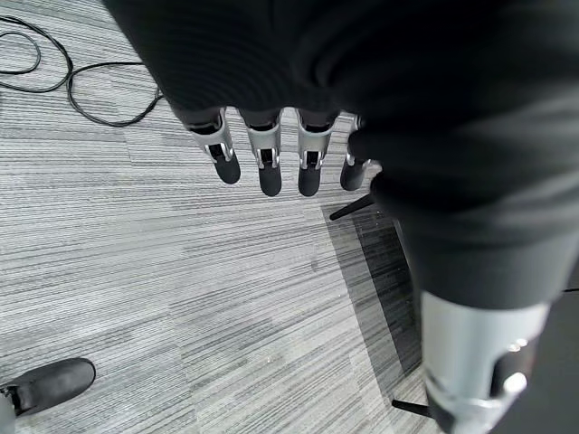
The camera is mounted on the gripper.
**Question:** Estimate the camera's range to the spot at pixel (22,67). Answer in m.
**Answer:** 0.545 metres

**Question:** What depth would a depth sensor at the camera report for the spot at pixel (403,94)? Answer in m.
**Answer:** 0.049 metres

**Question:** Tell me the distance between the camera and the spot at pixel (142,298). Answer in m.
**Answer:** 0.546 metres

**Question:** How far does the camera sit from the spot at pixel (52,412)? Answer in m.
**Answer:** 0.440 metres

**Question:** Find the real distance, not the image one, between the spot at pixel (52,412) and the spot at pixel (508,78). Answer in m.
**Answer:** 0.650 metres

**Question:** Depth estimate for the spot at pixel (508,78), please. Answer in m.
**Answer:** 0.040 metres

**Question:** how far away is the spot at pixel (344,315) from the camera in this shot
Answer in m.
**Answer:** 0.812 metres

